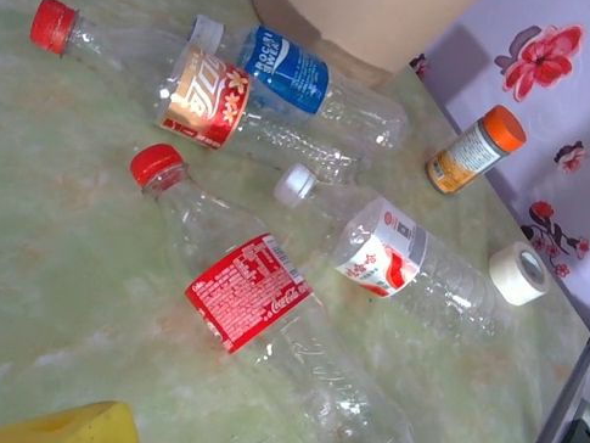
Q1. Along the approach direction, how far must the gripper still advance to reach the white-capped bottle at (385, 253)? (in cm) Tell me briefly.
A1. The white-capped bottle at (385, 253): 24.6 centimeters.

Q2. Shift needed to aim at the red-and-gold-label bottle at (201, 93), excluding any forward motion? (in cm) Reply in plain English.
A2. 11.6 centimeters left and 0.8 centimeters up to line up with the red-and-gold-label bottle at (201, 93).

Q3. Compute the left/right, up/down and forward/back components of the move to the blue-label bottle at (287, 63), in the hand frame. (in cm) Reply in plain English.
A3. 7.2 centimeters left, 1.4 centimeters up and 34.5 centimeters forward in the gripper frame.

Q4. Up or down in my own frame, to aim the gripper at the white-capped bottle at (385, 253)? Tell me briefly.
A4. You'd move down.

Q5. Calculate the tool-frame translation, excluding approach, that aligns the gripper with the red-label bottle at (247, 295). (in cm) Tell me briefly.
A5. It's 6.9 centimeters left and 7.8 centimeters down.

